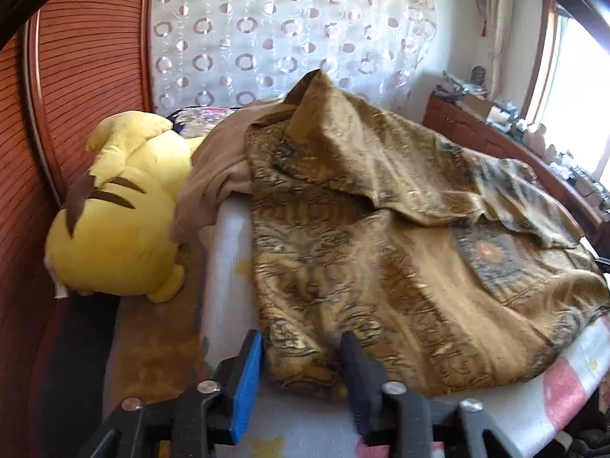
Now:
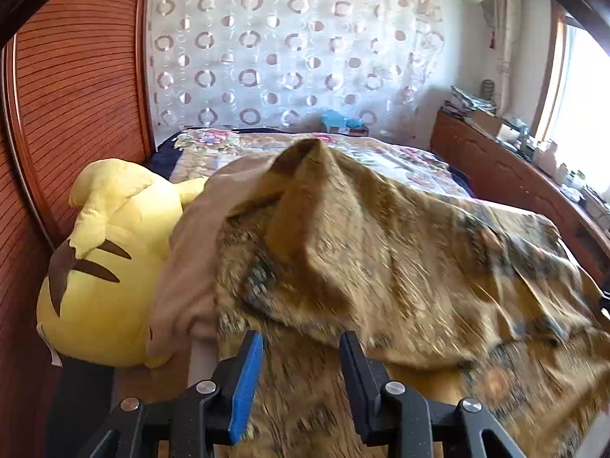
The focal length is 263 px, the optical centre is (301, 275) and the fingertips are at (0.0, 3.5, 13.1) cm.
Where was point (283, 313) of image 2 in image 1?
[306, 174]
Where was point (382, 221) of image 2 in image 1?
[377, 132]
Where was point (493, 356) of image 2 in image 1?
[484, 232]
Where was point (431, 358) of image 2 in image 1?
[430, 218]
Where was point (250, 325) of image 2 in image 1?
[281, 178]
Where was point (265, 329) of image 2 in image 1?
[292, 182]
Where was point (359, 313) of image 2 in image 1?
[369, 172]
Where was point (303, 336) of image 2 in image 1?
[324, 187]
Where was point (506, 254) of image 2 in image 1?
[485, 171]
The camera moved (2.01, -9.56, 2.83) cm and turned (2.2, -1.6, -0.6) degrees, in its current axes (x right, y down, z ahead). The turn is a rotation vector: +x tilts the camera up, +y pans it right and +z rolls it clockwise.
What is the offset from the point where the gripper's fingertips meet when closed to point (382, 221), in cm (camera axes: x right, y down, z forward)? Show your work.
In image 1: (377, 132)
Lens distortion: too large to triangulate
Depth ≈ 22.4 cm
Right of the camera ≈ 7.3 cm
Down from the camera ≈ -4.9 cm
Offset = (right, down, depth) − fingertips = (7.3, -4.9, 22.4) − (0.0, 3.5, 13.1) = (7.3, -8.4, 9.3) cm
Would the fingertips close on that exact spot? no
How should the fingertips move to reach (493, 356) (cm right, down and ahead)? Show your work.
In image 1: (484, 232)
Lens distortion: too large to triangulate
Depth ≈ 16.7 cm
Right of the camera ≈ 16.0 cm
Down from the camera ≈ 6.7 cm
Offset = (right, down, depth) − fingertips = (16.0, 6.7, 16.7) − (0.0, 3.5, 13.1) = (16.0, 3.2, 3.6) cm
Would the fingertips close on that exact spot? no
